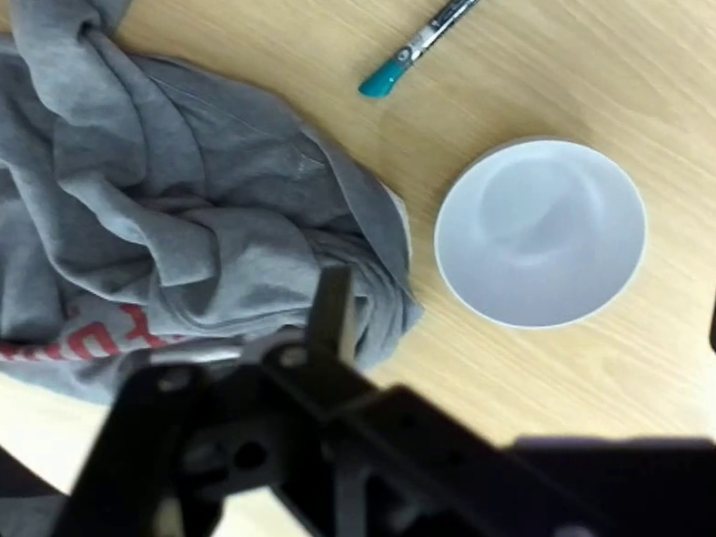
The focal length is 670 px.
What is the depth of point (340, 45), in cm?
54.2
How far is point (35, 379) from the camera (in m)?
0.607
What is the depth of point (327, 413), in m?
0.096
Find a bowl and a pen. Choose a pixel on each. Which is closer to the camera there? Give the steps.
Bowl: pixel (541, 232), depth ≈ 58.9 cm
Pen: pixel (427, 34), depth ≈ 51.9 cm
Comparison: 51.9 < 58.9
Closer: pen
